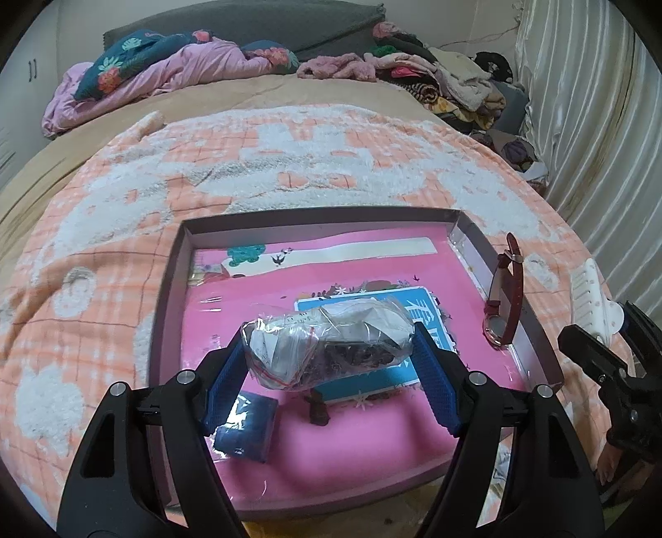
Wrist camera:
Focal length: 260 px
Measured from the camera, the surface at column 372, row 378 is 16.7 cm away.
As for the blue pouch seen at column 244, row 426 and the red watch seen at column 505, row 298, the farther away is the red watch.
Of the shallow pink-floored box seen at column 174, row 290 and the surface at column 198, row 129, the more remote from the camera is the surface at column 198, row 129.
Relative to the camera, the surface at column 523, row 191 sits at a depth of 43.4 cm.
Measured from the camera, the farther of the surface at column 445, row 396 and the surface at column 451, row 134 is the surface at column 451, row 134.
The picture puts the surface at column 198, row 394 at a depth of 6.6 cm.
